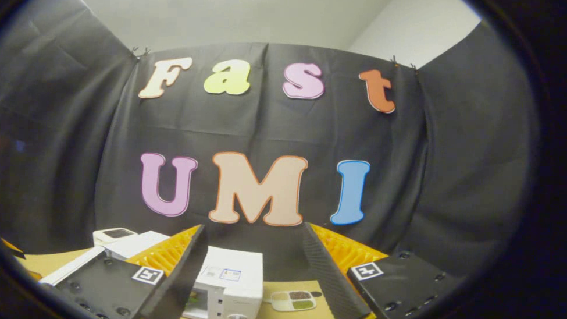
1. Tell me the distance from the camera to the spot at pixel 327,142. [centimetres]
77.7 centimeters.
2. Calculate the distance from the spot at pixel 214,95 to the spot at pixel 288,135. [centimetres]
40.3 centimeters.
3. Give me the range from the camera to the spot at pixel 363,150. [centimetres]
78.5 centimeters.
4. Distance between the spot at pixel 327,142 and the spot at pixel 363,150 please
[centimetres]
17.7 centimeters.
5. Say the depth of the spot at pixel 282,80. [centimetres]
81.8 centimeters.
